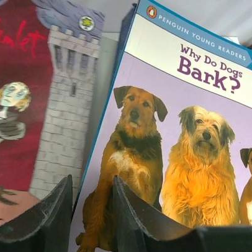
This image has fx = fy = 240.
(1) left or right of the jaws: the red Hamlet book seen at <4, 105>
Solution: left
(2) How far away along the pointing direction is the red Hamlet book seen at <4, 105> from the gripper fingertips?
Solution: 4.4 centimetres
